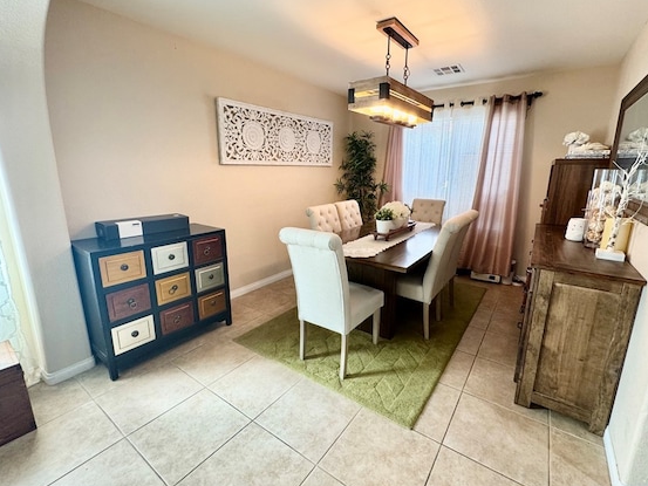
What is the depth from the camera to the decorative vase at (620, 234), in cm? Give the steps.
Opposite edges: (624, 217), (616, 250)
Physical size across the line of sight ~ 19.2 cm
Size in pixels = sqrt((624 - 616)**2 + (250 - 217)**2) = 34 px
Focal length ~ 300 px
Distance = focal length * physical size / size in pixels = 300 * 19.2 / 34 = 169.4 cm
